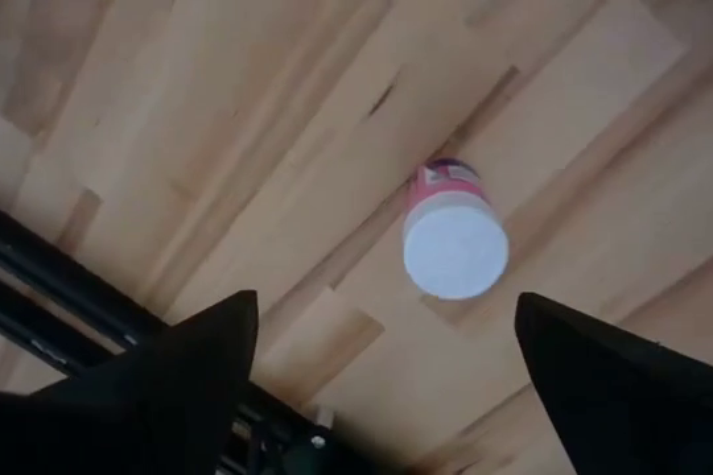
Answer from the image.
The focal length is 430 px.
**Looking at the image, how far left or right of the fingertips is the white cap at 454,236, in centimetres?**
2.5 right

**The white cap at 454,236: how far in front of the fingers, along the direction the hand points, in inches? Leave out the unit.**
1.9

